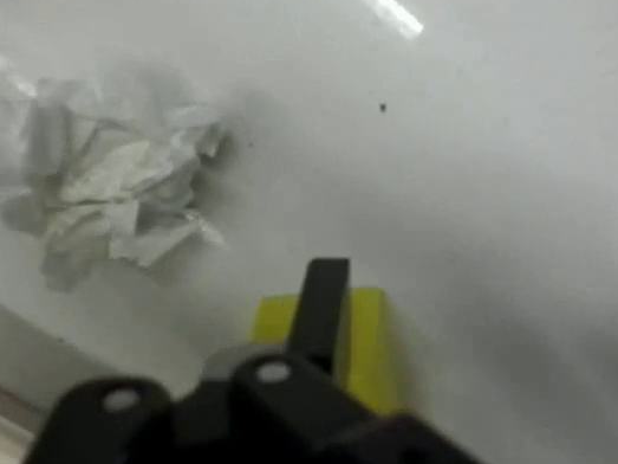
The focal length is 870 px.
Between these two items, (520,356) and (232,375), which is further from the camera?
(520,356)

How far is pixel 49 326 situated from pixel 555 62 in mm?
137

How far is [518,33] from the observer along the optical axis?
0.584ft

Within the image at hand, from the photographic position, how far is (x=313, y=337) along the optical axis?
0.427 feet

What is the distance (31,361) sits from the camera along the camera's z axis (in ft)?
0.74

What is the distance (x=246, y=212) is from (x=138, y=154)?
1.20 inches

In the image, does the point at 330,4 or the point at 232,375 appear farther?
the point at 330,4

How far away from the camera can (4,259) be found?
0.716 feet

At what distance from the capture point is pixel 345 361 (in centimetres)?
14.4

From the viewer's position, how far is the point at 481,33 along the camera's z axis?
0.18 metres

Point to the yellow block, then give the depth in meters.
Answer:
(372, 350), 0.190 meters

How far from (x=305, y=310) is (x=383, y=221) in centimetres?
6.4

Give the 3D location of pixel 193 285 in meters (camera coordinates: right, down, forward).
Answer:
(-0.027, 0.013, 0.212)

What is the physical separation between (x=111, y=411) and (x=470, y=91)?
10.8 centimetres

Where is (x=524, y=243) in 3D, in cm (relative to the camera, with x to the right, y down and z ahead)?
(4.9, 0.3, 19.3)

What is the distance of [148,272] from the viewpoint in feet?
0.70

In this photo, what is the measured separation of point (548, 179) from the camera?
0.19 m

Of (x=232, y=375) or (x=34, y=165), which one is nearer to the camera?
(x=232, y=375)
